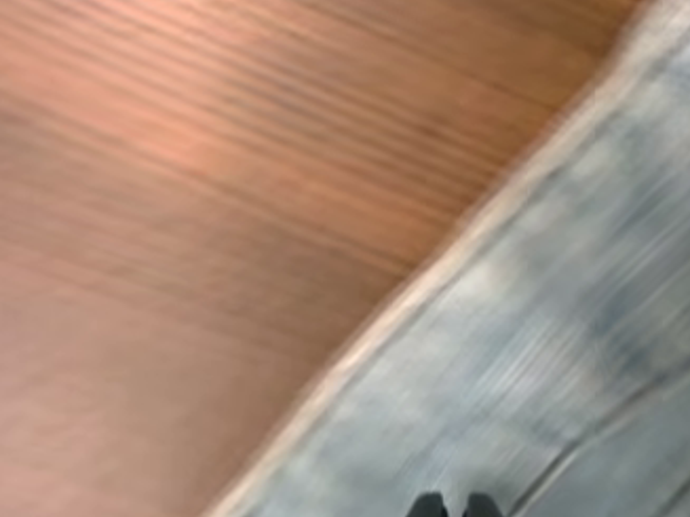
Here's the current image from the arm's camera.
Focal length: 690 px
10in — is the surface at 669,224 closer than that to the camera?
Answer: yes
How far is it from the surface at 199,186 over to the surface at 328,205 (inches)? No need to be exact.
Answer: about 1in
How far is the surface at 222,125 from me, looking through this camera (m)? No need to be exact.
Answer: about 0.13m
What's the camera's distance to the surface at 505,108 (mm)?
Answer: about 118mm
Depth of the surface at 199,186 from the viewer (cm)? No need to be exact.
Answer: about 13cm
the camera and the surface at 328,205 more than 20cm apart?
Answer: no
